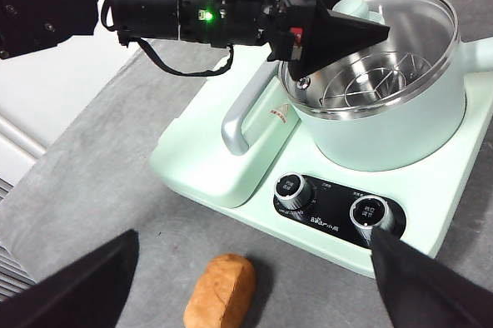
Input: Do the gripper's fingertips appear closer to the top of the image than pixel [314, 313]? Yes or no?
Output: Yes
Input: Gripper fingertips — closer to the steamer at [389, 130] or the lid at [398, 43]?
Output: The steamer
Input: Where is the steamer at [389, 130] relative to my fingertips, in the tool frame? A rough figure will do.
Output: Right by 112 mm, down by 26 mm, forward by 195 mm
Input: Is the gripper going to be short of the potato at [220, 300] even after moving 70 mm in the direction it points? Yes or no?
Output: Yes
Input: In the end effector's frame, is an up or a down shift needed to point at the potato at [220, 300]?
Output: Down
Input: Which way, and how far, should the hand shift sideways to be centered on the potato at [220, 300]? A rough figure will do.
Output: Left by 33 mm
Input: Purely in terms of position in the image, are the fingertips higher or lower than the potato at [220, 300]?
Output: Higher
